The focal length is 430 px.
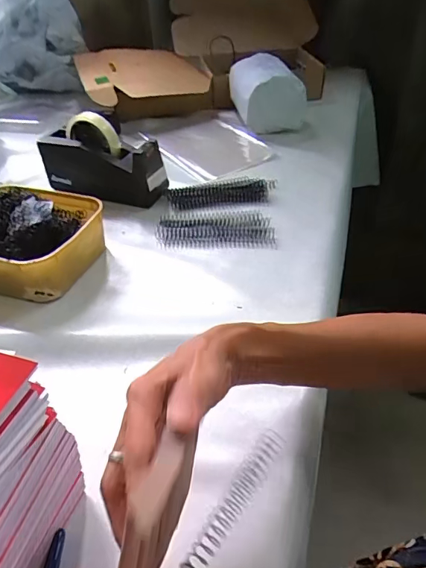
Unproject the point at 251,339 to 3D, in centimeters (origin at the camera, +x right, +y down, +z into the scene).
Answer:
(3.0, 4.3, 33.6)

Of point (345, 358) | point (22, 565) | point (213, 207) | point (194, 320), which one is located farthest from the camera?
point (213, 207)

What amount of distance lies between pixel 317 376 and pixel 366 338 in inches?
2.10

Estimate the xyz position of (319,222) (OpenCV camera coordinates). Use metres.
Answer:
(0.163, -0.094, 0.663)

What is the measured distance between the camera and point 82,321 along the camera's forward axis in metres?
0.512

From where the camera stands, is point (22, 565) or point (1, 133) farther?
point (1, 133)

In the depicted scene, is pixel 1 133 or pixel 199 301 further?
pixel 1 133

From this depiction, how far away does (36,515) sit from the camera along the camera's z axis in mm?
300

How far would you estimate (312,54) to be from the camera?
114.5 cm

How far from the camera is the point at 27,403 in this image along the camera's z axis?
28.0 cm

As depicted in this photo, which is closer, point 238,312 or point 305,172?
point 238,312

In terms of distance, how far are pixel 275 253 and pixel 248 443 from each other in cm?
29.0

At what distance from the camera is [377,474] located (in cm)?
136.5

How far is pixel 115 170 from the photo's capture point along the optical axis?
689mm

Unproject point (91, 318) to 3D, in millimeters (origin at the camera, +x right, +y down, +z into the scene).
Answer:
(-145, 41, 513)

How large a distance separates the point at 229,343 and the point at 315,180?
0.540 m

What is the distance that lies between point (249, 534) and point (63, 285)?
35.1 cm

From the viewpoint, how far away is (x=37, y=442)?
29.0 centimetres

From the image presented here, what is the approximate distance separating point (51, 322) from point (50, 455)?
227mm

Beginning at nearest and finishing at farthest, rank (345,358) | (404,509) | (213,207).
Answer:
(345,358), (213,207), (404,509)

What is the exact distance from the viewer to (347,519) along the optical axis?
53.61 inches

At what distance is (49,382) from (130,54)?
3.350 feet

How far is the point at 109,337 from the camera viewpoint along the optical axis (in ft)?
1.592
